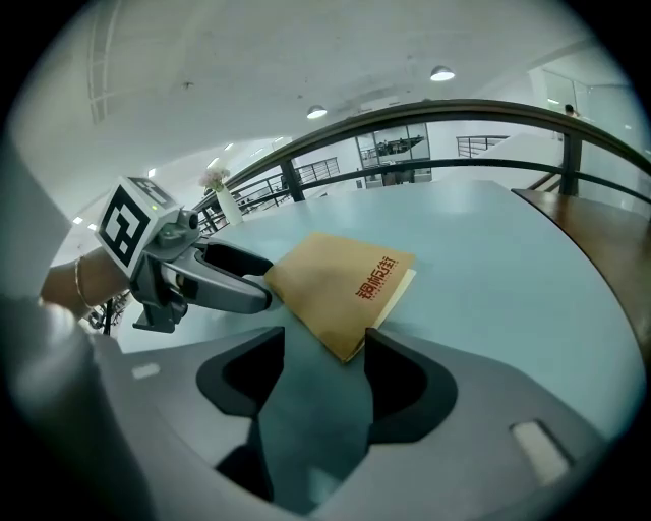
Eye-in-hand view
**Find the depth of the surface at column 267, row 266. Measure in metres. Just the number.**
0.230

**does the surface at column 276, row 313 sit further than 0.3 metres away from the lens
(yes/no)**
no

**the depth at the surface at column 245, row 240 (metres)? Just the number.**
0.452

